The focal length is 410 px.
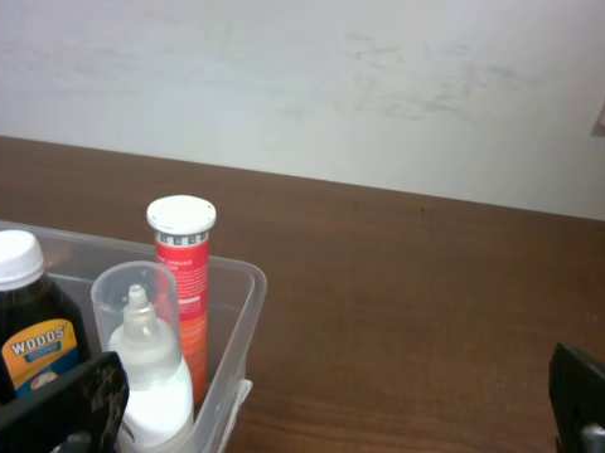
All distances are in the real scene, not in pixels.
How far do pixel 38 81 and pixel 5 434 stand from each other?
0.68 m

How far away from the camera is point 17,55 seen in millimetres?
589

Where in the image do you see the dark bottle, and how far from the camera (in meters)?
(27,329), 0.228 meters

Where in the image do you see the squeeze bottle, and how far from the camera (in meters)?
(150, 366), 0.173 meters

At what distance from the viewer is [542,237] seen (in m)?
0.54

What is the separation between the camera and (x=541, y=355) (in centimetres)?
34.7

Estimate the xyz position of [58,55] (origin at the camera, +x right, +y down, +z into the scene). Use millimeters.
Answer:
(-340, -239, 583)

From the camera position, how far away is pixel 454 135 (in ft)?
1.87

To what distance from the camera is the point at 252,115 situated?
59.3 centimetres

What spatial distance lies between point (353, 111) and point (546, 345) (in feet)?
1.23

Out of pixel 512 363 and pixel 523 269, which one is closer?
pixel 512 363

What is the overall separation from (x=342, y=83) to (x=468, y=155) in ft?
0.69

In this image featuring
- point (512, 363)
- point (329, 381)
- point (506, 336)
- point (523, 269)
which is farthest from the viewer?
point (523, 269)

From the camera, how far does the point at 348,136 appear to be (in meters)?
0.59

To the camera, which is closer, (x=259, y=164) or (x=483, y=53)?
(x=483, y=53)

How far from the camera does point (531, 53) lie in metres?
0.51

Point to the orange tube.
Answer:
(183, 302)

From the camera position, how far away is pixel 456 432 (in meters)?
0.28

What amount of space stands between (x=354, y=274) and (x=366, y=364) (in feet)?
0.39

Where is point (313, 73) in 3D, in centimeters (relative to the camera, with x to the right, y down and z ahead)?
(1.5, -20.8, 55.5)
